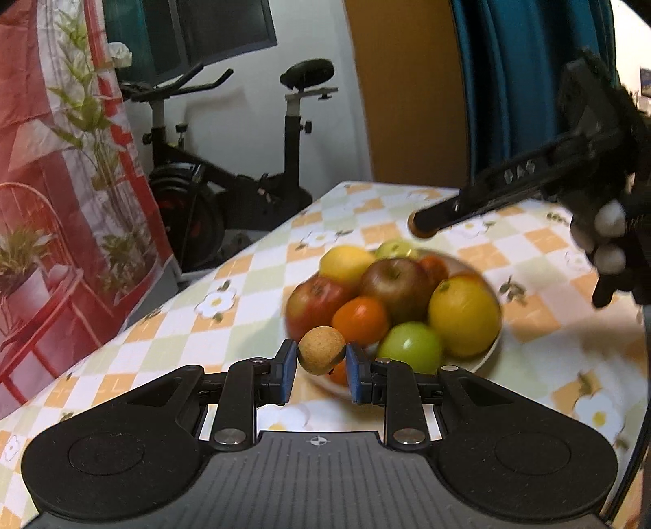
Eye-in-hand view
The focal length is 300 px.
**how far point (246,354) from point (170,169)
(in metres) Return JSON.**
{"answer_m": 1.126}

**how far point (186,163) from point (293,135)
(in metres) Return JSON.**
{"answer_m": 0.465}

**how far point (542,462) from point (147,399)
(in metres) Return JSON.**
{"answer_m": 0.103}

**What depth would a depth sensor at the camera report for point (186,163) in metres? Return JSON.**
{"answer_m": 1.121}

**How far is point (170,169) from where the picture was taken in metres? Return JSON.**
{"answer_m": 1.110}

